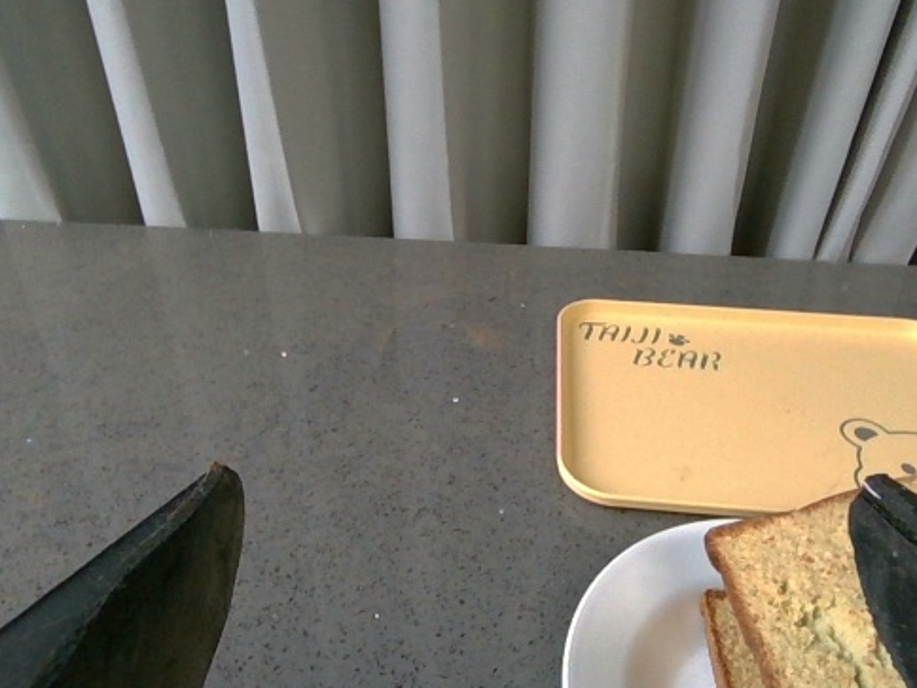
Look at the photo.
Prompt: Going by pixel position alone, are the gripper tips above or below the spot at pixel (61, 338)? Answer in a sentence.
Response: In the photo, the gripper tips are below the spot at pixel (61, 338).

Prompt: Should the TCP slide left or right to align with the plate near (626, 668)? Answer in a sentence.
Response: With respect to the fingers, the plate near (626, 668) is located on the right.

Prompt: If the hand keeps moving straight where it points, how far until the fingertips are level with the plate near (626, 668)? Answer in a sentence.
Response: Projected onto the approach axis, the distance from the fingertips to the plate near (626, 668) comes to 13.9 cm.

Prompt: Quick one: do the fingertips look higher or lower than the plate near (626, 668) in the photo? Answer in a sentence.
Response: In the photo, the fingertips appear higher than the plate near (626, 668).

